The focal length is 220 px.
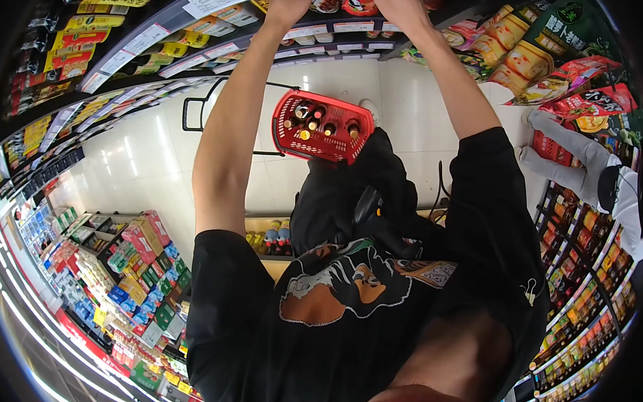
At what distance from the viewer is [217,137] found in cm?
23.4

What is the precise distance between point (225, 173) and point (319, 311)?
19.7 centimetres

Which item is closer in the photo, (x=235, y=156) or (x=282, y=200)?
(x=235, y=156)

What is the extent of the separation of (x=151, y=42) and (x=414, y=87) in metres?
1.324

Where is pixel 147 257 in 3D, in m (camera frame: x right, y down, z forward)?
(-1.590, 0.546, 1.511)

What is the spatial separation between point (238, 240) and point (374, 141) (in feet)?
2.277

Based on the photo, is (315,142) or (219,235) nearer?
(219,235)

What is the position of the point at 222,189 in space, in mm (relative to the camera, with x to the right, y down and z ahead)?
(-119, -13, 248)

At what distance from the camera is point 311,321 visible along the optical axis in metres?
0.216

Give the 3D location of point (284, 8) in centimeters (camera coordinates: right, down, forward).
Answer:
(-5.4, -28.0, 22.9)

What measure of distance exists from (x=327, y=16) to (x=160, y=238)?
211.4cm

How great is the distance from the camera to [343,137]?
1.221 m

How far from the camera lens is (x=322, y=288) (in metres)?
0.259

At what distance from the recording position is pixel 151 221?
1583mm

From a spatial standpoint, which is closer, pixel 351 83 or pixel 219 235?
pixel 219 235

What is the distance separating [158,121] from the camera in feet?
10.035

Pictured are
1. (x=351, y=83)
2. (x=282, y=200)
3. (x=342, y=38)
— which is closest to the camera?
(x=342, y=38)

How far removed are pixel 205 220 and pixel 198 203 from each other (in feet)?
0.078

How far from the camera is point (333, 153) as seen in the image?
3.724 feet

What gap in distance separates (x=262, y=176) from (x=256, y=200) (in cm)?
22.4

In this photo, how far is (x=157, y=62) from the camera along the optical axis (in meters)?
0.377

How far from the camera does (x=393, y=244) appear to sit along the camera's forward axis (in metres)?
0.385

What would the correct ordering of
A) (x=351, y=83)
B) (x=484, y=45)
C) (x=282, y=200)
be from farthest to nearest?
(x=282, y=200) → (x=351, y=83) → (x=484, y=45)
